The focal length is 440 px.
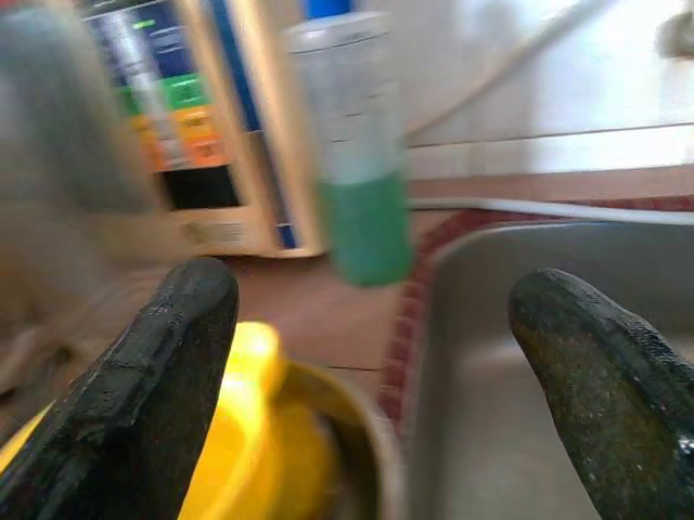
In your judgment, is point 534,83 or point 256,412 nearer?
point 256,412

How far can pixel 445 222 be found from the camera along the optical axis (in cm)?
37.8

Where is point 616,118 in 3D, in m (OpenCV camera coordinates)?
(0.238, -0.125, 0.384)

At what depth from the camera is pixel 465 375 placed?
0.40m

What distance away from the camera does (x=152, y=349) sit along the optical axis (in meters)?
0.07

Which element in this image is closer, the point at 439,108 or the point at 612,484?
the point at 612,484

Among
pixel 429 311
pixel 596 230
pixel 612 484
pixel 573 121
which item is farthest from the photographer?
pixel 573 121

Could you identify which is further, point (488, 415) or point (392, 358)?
point (488, 415)

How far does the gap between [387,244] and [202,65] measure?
0.16m

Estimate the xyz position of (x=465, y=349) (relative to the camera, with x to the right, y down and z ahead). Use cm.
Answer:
(10.6, 8.3, 39.6)

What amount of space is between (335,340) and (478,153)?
0.853 ft

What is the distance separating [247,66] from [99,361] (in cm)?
22.7

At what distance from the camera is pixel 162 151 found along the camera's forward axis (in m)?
0.30

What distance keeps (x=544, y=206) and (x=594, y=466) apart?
323 millimetres

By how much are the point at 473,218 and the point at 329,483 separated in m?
0.27

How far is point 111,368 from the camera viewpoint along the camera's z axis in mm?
63

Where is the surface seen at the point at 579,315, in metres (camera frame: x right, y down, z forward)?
(0.042, 0.010, 0.078)

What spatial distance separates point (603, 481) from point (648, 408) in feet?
0.06

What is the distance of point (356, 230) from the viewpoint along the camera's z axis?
289mm

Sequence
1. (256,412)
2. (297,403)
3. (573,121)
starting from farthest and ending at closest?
1. (573,121)
2. (297,403)
3. (256,412)

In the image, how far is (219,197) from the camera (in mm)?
309

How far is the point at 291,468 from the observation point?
176 mm

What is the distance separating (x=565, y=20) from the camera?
0.35 meters
